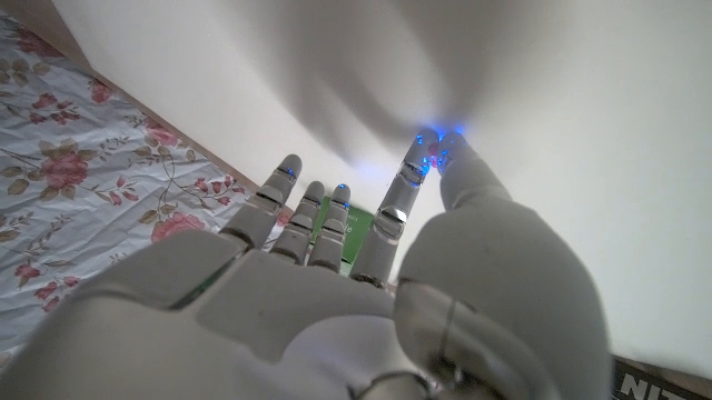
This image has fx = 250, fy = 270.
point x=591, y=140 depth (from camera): 112 millimetres.
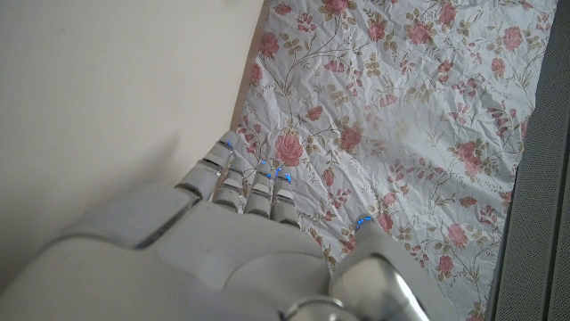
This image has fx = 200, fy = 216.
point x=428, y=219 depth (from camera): 540 millimetres.
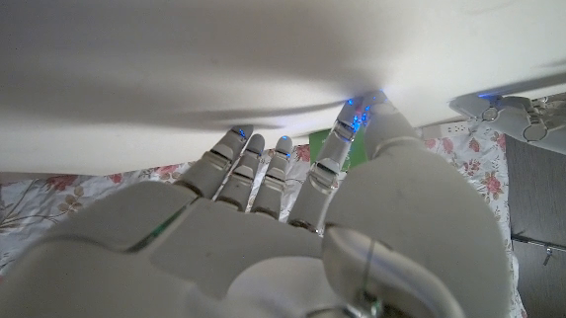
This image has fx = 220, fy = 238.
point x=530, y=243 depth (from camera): 1497 millimetres.
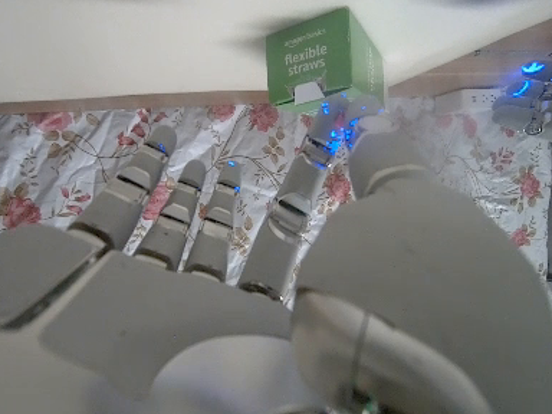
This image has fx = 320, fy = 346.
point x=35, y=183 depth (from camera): 495 millimetres.
